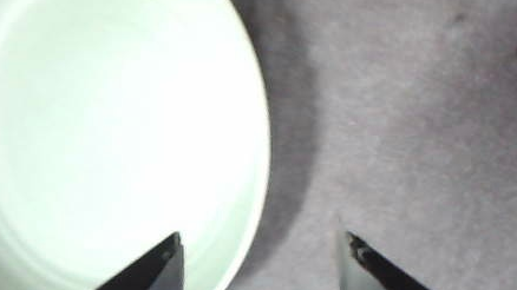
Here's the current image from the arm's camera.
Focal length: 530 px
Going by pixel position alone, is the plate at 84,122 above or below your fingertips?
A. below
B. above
B.
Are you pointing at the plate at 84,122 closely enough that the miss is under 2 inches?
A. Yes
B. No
B.
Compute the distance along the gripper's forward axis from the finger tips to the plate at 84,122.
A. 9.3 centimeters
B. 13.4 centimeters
B.
